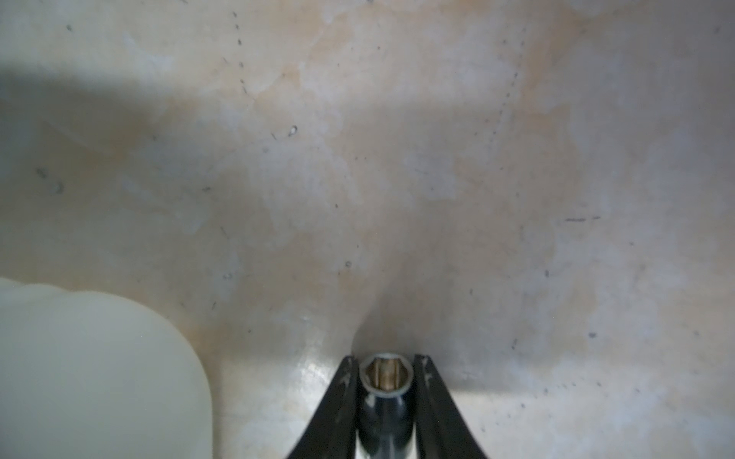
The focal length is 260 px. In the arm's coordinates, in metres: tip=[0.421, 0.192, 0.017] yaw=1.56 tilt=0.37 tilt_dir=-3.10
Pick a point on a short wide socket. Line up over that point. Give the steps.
Short wide socket: at (396, 405)
Spot straight below the gripper: (379, 371)
Offset right in the picture ≈ 0.005 m
Offset up in the picture ≈ 0.003 m
Picture right, in the arm's axes = (cos(yaw), sin(yaw)) = (cos(1.56), sin(1.56)) = (0.011, 1.000)
Picture up, in the arm's axes = (-sin(yaw), cos(yaw)) = (-1.000, 0.011)
Move = offset right × picture right + offset up × picture up = 0.005 × (0.011, 1.000) + 0.003 × (-1.000, 0.011) = (-0.003, 0.005) m
Target = tip + move = (0.421, 0.192) + (-0.003, 0.005) = (0.418, 0.197) m
Length of the move = √((-0.003)² + 0.005²) = 0.006 m
Lined up to begin with (within 0.02 m)? 0.006 < 0.02, so yes
